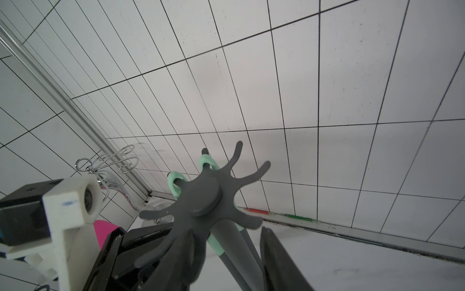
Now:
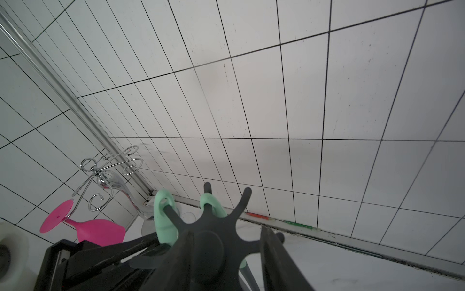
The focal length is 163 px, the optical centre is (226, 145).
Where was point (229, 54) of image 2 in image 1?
[221, 43]
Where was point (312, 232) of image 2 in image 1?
[312, 225]
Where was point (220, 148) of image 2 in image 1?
[217, 142]
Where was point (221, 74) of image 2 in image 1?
[214, 65]
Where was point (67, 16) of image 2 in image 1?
[57, 14]
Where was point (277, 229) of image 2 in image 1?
[278, 223]
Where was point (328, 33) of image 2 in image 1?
[318, 14]
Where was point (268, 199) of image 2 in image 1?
[267, 193]
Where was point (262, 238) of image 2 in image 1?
on the gripper
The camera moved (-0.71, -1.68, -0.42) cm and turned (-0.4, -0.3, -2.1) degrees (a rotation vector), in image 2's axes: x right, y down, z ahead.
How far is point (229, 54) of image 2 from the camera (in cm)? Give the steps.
Match in image 1: (221, 43)
Lens distortion: small, but non-square pixels can throw off triangulation
Depth ≈ 26.5 cm
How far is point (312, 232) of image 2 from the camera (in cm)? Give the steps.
Match in image 1: (312, 225)
Lens distortion: small, but non-square pixels can throw off triangulation
Depth ≈ 46.3 cm
